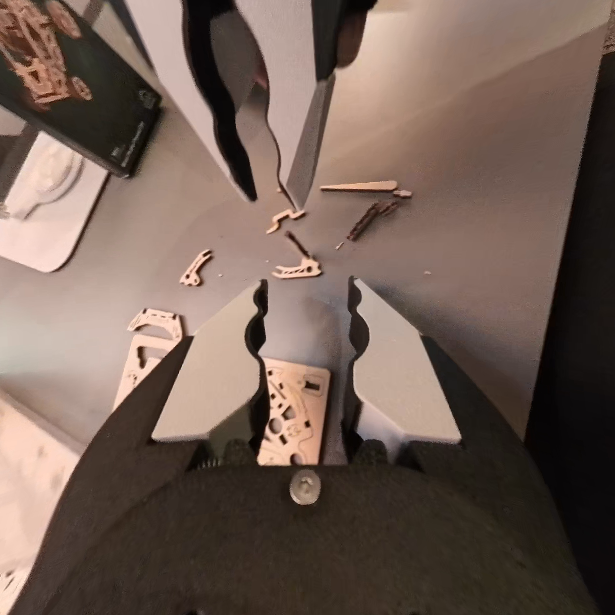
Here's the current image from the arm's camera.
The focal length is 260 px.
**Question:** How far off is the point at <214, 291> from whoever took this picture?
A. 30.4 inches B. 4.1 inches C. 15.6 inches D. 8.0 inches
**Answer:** D

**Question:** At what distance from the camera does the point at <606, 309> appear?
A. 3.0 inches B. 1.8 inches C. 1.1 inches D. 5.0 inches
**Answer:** D

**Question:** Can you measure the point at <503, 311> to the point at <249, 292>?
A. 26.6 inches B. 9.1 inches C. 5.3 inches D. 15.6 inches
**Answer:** C

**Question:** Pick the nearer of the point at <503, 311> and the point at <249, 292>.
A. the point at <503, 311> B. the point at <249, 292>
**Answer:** B

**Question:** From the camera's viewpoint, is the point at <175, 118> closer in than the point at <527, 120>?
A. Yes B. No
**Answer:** B

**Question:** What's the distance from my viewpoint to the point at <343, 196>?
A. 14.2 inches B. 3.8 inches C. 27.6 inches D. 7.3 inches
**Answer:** D

